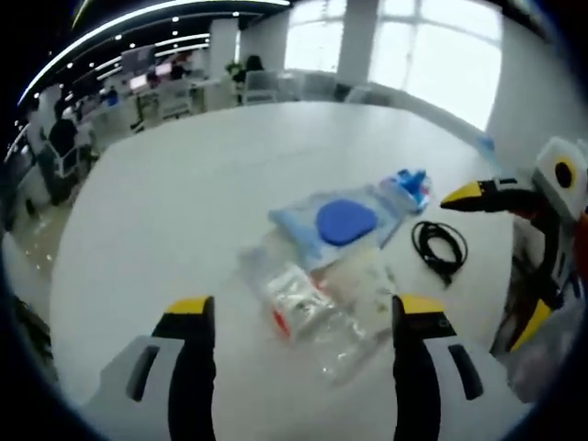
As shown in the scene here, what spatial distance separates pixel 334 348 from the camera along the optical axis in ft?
0.548

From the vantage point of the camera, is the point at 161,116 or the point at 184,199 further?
the point at 161,116

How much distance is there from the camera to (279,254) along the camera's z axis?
0.822 feet

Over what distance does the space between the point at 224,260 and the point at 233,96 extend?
9.701 feet

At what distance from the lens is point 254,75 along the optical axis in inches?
78.42

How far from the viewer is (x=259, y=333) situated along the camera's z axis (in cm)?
17.3

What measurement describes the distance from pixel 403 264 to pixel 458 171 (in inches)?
24.89

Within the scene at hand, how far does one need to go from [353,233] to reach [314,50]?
394.9 centimetres

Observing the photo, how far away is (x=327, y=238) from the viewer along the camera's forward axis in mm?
260

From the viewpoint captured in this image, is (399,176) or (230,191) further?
(399,176)

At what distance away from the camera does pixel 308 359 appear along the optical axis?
158 mm

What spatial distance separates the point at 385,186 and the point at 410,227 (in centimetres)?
10.3

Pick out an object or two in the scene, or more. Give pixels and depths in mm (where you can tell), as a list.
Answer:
- black cable (439, 247)
- white table (165, 211): 282 mm

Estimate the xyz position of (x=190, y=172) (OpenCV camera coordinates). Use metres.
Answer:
(-0.246, -0.097, 0.373)

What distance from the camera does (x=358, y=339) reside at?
0.569 feet

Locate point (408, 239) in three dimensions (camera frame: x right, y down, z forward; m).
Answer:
(0.179, 0.039, 0.291)

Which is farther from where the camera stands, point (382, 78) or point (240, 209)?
point (382, 78)

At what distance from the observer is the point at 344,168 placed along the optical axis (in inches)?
17.20
